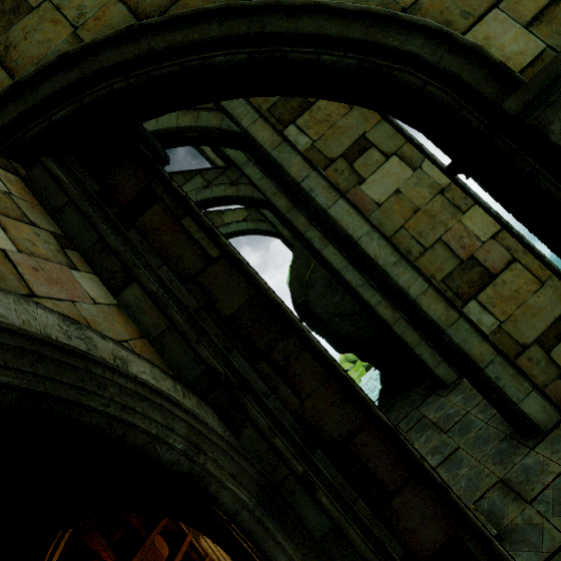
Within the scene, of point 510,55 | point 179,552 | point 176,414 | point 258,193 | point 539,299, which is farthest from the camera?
point 258,193

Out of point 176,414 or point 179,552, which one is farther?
point 179,552

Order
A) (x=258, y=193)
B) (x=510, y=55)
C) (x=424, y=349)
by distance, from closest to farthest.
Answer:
(x=510, y=55)
(x=424, y=349)
(x=258, y=193)

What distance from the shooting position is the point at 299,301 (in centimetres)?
1413

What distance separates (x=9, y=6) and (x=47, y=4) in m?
0.41

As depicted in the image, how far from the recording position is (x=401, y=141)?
22.8 ft

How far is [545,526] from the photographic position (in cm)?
466

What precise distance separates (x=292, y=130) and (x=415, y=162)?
9.17 ft

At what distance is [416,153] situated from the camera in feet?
22.6

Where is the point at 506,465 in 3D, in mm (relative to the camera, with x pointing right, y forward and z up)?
(4236, 6050, -3457)

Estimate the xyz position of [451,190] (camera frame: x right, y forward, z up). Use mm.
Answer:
(3596, 6730, 1898)

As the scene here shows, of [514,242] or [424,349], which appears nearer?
[514,242]

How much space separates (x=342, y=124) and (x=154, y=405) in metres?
6.99

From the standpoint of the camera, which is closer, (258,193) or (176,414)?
(176,414)

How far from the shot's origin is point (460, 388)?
9.60 m

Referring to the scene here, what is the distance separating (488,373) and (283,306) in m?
5.47

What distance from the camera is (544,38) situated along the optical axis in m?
2.61

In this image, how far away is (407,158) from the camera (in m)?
6.90

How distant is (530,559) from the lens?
4.45 meters

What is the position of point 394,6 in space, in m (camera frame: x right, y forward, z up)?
(0.99, 2.77, 2.39)

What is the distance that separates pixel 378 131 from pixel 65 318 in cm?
711

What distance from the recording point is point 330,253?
1100cm

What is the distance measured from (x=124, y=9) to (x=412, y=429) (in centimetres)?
1118
